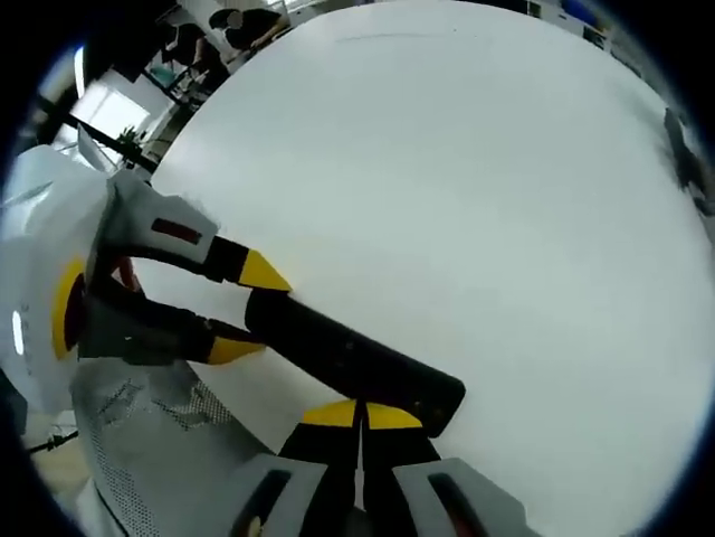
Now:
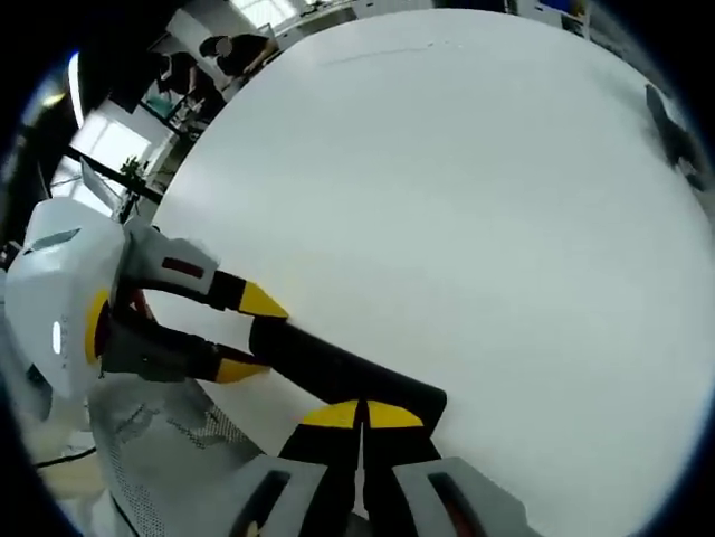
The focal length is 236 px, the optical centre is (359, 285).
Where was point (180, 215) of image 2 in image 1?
[175, 183]
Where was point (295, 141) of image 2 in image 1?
[305, 111]
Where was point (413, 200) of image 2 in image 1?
[433, 179]
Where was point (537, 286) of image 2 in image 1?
[553, 279]
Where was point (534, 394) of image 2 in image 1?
[544, 387]
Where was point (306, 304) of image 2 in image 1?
[311, 279]
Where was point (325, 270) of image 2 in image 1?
[334, 243]
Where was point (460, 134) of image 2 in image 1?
[482, 120]
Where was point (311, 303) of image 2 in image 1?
[316, 278]
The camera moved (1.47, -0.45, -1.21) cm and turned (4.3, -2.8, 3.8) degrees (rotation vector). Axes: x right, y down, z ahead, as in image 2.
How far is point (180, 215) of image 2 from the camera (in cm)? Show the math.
In image 1: (175, 183)
Lens distortion: too large to triangulate
Estimated depth ≈ 35.3 cm
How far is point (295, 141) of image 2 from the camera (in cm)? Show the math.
In image 1: (305, 111)
Lens distortion: too large to triangulate
Estimated depth ≈ 24.6 cm
